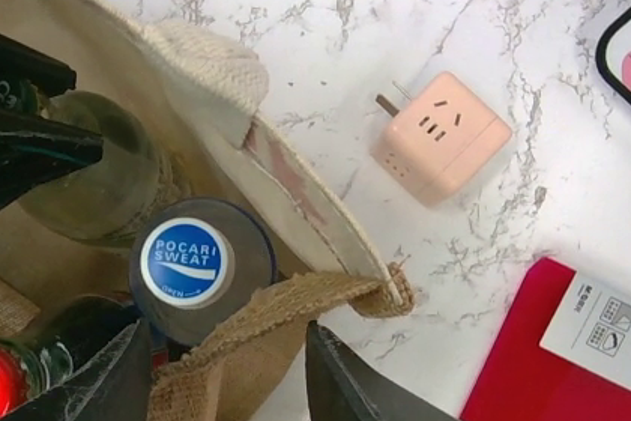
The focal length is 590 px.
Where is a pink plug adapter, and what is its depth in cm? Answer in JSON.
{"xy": [436, 142], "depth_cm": 34.3}
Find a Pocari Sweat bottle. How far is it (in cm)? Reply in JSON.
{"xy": [202, 254], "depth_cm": 19.2}
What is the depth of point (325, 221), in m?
0.16
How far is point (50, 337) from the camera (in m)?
0.19
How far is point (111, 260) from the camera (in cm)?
40.1
